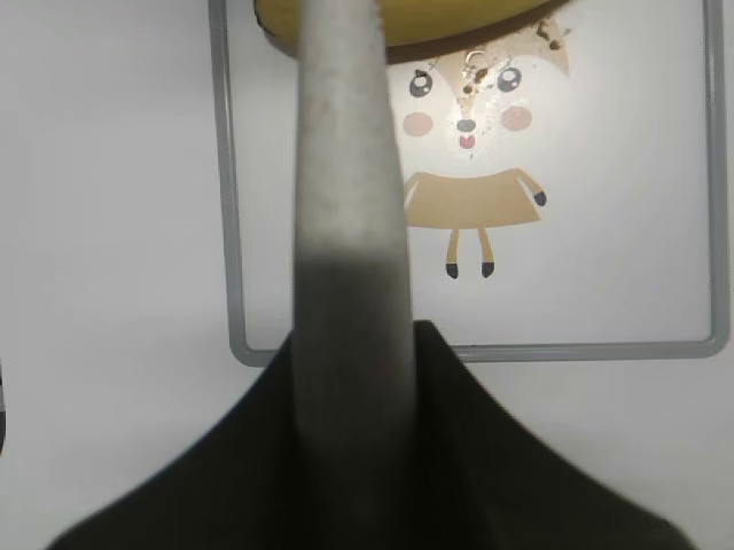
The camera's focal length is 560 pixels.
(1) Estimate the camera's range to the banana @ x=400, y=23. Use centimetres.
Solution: ~23 cm.
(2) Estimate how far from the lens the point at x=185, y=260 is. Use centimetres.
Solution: ~27 cm.
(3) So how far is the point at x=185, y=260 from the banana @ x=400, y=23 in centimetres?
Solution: ~15 cm.
